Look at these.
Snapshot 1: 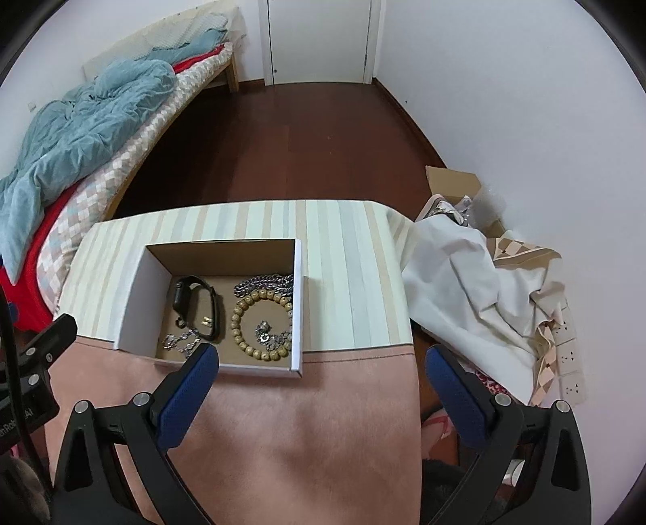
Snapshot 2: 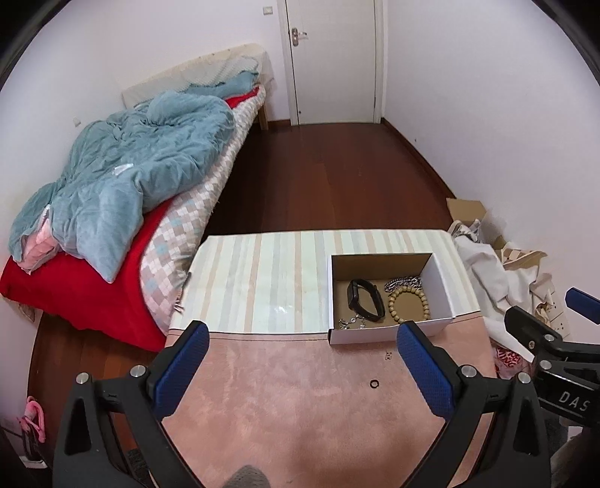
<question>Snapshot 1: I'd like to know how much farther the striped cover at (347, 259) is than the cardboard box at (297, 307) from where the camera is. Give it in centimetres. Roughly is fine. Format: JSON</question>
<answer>{"result_cm": 11}</answer>
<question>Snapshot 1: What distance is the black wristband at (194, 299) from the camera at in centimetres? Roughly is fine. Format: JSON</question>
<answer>{"result_cm": 27}</answer>
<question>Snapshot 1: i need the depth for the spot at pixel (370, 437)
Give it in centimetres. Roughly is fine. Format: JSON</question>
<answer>{"result_cm": 21}</answer>
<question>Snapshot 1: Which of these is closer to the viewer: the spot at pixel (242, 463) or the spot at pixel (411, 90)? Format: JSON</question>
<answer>{"result": "spot at pixel (242, 463)"}</answer>
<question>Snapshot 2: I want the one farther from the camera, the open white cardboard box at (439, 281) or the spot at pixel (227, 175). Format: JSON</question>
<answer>{"result": "spot at pixel (227, 175)"}</answer>
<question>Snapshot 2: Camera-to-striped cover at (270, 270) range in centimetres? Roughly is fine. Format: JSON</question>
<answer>{"result_cm": 43}</answer>
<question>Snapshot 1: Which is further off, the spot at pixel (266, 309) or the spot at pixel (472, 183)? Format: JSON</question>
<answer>{"result": "spot at pixel (472, 183)"}</answer>
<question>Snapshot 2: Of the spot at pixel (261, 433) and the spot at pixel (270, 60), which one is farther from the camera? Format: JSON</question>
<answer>{"result": "spot at pixel (270, 60)"}</answer>
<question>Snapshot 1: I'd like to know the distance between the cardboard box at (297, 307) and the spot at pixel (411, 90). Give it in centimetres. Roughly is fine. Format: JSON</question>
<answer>{"result_cm": 161}</answer>
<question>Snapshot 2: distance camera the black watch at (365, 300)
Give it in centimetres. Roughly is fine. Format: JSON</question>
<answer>{"result_cm": 37}</answer>
